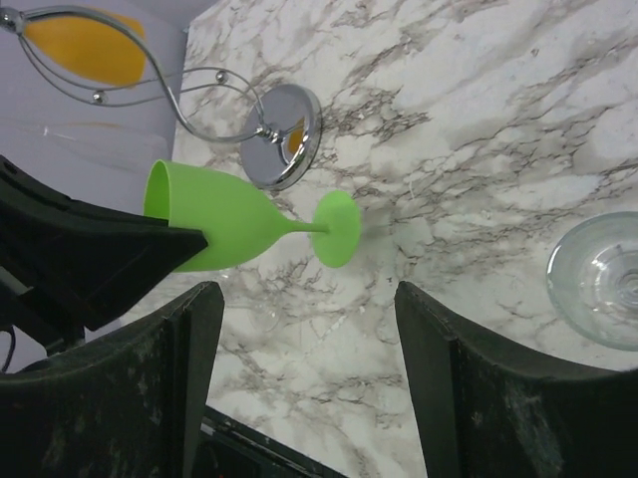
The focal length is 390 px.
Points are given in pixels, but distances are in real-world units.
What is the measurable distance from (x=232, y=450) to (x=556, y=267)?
0.462 meters

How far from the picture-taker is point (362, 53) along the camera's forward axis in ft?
1.538

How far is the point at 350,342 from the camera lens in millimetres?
426

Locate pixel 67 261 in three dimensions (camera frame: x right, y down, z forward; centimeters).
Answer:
(-13.7, 1.1, 20.8)

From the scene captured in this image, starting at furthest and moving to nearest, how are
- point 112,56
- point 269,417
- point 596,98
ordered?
point 269,417
point 112,56
point 596,98

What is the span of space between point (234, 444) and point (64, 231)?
0.434 meters

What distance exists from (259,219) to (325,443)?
0.283m

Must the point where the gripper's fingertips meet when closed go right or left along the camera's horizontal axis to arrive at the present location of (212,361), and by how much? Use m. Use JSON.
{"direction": "left", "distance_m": 0.032}

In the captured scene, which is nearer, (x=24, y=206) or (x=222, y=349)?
(x=24, y=206)

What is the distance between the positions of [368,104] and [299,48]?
17.1 cm

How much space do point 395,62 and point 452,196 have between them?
0.175 m

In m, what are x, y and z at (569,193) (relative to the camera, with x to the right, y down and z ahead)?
(0.195, -0.038, 0.305)

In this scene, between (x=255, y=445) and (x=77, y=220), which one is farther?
(x=255, y=445)

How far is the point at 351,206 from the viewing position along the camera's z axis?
354 mm

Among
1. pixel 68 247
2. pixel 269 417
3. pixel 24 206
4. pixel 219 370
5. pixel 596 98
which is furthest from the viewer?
pixel 219 370

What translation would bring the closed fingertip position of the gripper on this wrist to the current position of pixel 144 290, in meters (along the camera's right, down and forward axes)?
(-0.107, 0.011, 0.097)

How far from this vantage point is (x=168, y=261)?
0.250 meters

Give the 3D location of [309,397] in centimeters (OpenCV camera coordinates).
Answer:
(-1.5, 18.2, 45.5)

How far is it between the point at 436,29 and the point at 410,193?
0.576 feet

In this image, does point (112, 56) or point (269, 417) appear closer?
point (112, 56)

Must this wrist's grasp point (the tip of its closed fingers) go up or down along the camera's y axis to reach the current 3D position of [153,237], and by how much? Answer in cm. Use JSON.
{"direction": "up", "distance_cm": 2.2}

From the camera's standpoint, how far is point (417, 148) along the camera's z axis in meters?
0.402

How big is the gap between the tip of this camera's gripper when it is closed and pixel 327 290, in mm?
311

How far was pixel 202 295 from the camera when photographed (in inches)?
5.01

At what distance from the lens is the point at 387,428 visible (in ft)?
1.260

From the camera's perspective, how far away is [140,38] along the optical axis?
1.219ft

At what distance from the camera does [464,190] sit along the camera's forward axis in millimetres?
363
